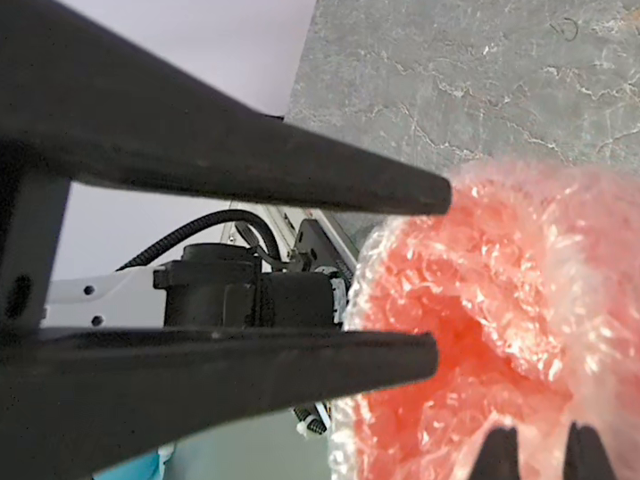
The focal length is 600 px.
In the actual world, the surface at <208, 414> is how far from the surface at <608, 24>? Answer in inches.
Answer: About 11.0 in.
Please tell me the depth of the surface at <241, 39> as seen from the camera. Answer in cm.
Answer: About 70.4 cm.
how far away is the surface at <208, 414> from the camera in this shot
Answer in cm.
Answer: About 9.9 cm.
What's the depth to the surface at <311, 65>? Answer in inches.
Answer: About 25.4 in.
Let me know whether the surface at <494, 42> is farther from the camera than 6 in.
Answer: Yes.
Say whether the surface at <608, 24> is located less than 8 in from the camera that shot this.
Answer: No.
